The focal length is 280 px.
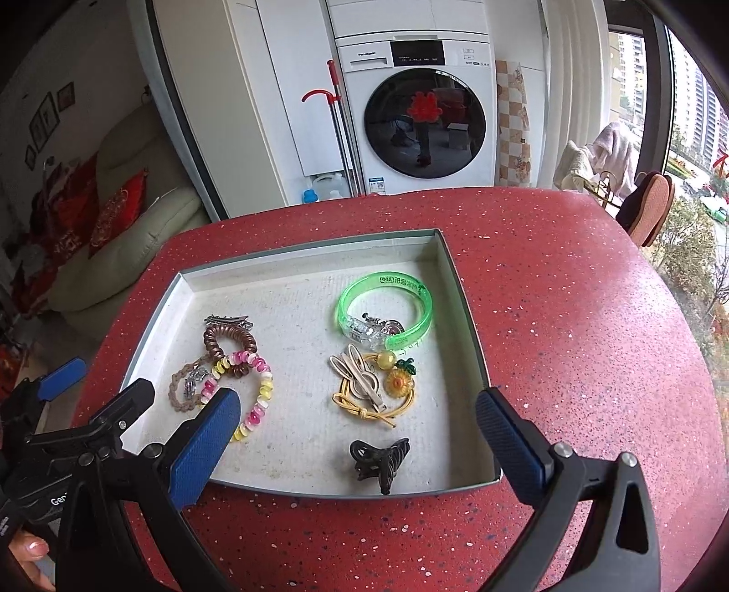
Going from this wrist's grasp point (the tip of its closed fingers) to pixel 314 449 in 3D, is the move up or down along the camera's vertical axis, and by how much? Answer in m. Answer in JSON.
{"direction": "down", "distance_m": 0.053}

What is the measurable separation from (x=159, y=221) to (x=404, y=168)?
976 millimetres

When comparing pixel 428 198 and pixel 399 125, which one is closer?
pixel 428 198

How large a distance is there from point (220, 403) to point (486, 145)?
1.280 metres

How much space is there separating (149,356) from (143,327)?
10.1 cm

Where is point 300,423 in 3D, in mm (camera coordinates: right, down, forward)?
(-39, 77, 179)

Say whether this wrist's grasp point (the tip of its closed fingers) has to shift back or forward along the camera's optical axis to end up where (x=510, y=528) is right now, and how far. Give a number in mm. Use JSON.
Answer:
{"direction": "back", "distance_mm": 20}

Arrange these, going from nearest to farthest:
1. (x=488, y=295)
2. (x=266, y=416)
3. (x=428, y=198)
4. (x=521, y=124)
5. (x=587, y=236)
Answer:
(x=266, y=416) → (x=488, y=295) → (x=587, y=236) → (x=428, y=198) → (x=521, y=124)

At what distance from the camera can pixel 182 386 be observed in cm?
21.4

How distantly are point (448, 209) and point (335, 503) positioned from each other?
0.335 meters

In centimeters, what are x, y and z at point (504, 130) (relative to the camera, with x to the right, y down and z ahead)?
(64.2, -78.9, 91.1)

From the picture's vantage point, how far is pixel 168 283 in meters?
0.342

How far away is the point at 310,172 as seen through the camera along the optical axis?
3.806ft

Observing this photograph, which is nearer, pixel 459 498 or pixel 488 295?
pixel 459 498

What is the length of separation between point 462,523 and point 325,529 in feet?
0.268

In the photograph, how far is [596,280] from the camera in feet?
0.690

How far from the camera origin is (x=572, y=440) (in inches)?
5.20

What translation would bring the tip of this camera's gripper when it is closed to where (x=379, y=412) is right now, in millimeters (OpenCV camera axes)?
(14, 29, 43)

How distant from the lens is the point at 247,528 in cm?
13.4

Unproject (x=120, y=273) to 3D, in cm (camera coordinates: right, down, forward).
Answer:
(-84.0, -13.5, 72.5)

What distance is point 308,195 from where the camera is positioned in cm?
111.9

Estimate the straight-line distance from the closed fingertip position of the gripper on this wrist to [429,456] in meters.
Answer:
0.071

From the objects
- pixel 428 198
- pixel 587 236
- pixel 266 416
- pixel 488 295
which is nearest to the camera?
pixel 266 416

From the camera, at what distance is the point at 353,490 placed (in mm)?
145

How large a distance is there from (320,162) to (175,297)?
3.505 feet

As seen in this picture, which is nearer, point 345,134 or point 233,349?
point 233,349

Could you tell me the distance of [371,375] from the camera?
189 millimetres
